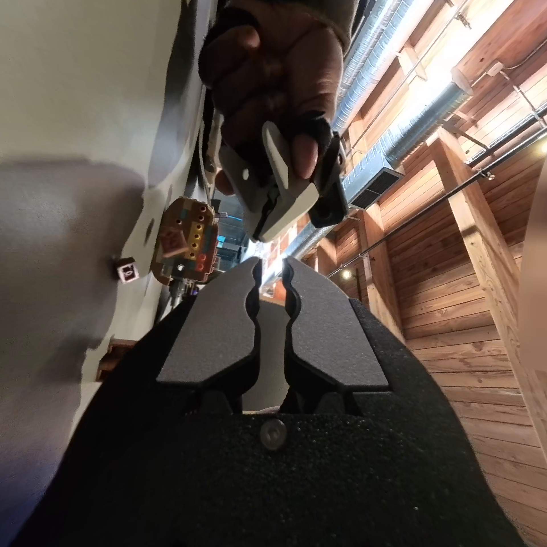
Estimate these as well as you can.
The build near (183, 242) sits 18.4cm from the camera.
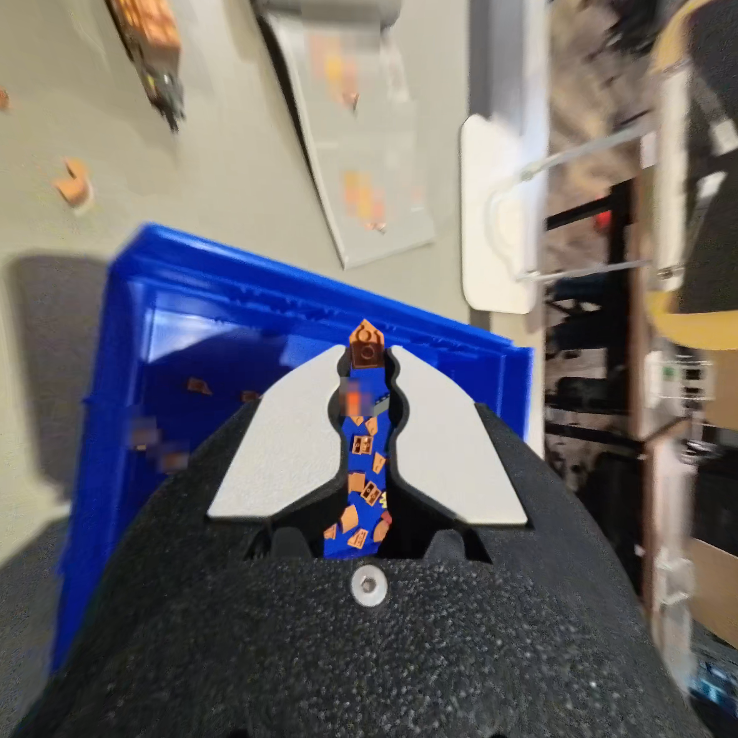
The small brown lego plate near (366, 348) sits 13.9cm from the camera.
